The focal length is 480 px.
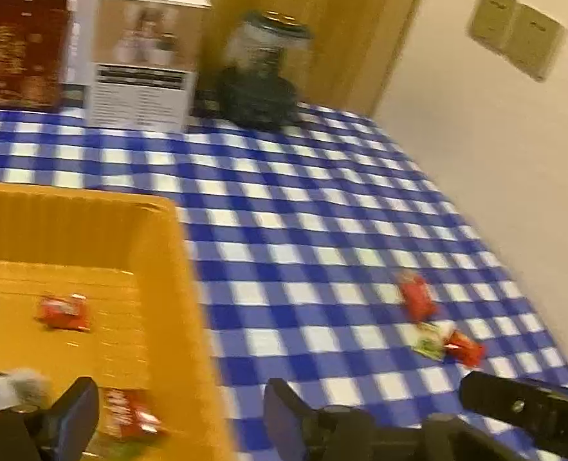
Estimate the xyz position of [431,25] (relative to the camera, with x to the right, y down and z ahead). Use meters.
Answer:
(0.277, -0.363, 0.777)

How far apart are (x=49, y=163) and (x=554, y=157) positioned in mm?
645

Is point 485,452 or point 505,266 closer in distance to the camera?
point 485,452

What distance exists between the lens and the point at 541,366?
20.09 inches

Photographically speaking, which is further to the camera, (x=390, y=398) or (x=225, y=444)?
(x=390, y=398)

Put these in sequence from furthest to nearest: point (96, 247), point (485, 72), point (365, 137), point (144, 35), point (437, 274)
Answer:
point (365, 137), point (485, 72), point (437, 274), point (144, 35), point (96, 247)

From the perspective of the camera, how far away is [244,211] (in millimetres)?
543

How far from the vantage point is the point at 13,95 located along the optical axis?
0.54 meters

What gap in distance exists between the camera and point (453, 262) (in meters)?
0.61

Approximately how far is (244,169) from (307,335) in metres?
0.27

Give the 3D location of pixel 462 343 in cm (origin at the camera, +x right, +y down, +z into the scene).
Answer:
(18.9, 11.0, 46.4)

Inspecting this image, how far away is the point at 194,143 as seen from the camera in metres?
0.62

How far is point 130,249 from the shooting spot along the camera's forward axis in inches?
15.99

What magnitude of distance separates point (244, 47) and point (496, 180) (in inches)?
16.31

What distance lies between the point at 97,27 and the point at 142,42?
5.8 centimetres

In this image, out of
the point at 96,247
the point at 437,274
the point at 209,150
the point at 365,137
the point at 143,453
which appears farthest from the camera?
the point at 365,137

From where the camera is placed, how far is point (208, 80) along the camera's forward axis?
2.478 ft

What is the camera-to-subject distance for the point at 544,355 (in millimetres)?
529

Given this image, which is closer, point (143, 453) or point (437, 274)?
point (143, 453)

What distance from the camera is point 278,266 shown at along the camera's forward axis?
0.49m

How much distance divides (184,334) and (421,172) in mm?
601

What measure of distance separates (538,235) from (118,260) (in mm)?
543

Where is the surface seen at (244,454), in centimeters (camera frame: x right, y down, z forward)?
(-2.3, 15.7, 31.1)
